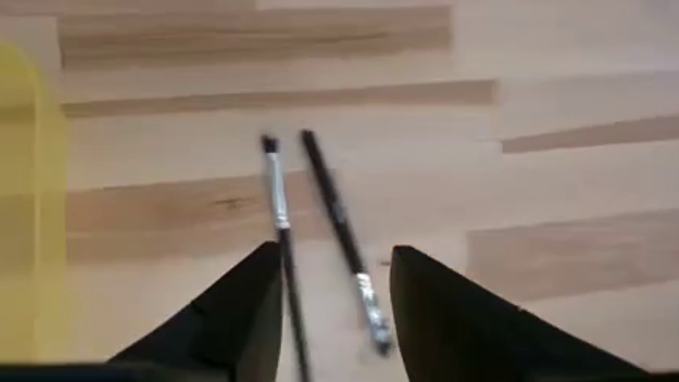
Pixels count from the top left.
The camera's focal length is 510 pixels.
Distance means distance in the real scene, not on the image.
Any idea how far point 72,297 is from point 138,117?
9.7 centimeters
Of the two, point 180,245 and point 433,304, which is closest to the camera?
Point 433,304
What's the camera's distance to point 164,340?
6.3 centimeters
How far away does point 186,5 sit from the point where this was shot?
25.6 centimeters
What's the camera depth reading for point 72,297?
24.5 centimeters
